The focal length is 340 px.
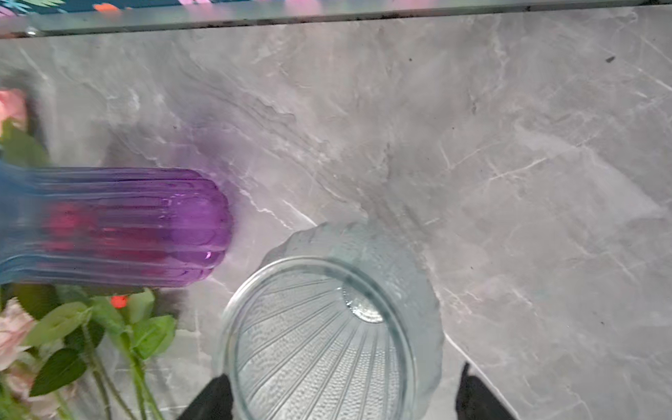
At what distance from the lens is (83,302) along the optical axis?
1.100ft

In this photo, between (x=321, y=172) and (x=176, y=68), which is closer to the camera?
(x=321, y=172)

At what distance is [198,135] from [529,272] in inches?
13.46

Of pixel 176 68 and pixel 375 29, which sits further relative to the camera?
pixel 176 68

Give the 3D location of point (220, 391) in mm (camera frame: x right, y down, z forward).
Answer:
(-29, 42, 88)

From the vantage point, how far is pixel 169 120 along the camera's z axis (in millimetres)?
377

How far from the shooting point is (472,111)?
0.307 m

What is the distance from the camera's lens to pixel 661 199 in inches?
10.66

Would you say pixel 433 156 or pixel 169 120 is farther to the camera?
pixel 169 120

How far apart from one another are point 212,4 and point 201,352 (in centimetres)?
35.8

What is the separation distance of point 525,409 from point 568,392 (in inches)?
1.42

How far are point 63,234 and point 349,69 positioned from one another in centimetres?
26.1

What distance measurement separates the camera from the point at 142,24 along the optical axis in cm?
41.0

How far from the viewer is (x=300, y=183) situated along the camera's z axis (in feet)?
1.110

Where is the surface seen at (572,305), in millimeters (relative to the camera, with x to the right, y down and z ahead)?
(193, 73, 280)

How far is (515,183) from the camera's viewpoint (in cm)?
29.6

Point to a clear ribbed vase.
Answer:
(322,343)

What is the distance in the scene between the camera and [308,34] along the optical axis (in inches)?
13.66
